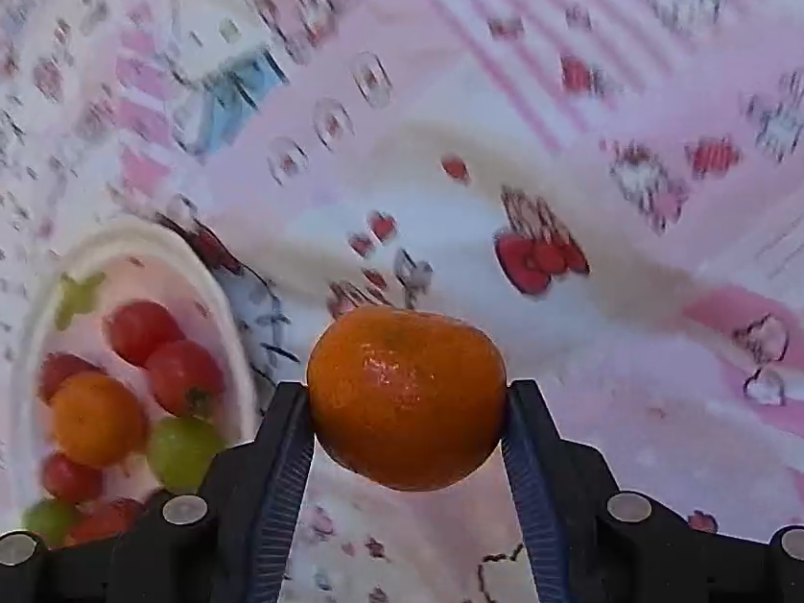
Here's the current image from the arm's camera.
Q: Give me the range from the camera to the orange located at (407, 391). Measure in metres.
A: ~0.105 metres
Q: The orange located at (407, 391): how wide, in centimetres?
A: ~3.8 centimetres
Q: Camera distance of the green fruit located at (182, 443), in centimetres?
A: ~20.8 centimetres
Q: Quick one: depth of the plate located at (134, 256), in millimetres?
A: ~255 millimetres
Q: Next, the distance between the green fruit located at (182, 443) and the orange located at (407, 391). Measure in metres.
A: ~0.144 metres
